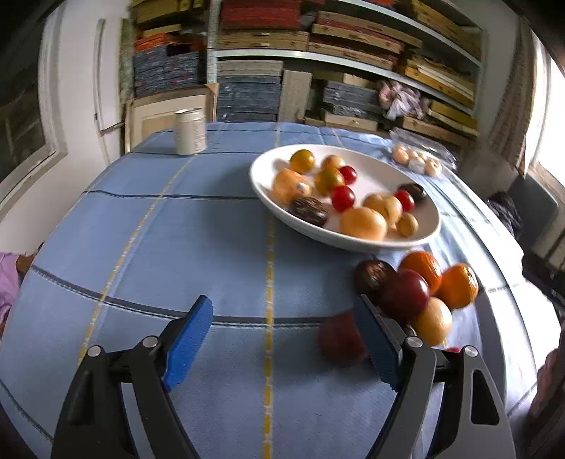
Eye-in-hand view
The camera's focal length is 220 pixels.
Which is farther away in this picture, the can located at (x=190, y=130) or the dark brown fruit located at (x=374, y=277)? The can.
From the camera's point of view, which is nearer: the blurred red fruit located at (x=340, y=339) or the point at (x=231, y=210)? The blurred red fruit located at (x=340, y=339).
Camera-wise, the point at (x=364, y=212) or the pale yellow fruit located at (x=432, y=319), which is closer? The pale yellow fruit located at (x=432, y=319).
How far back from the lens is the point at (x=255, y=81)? 1037 millimetres.
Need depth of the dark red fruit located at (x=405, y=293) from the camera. 129 millimetres.
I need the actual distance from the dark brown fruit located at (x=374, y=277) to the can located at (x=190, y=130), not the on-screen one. 375 millimetres.
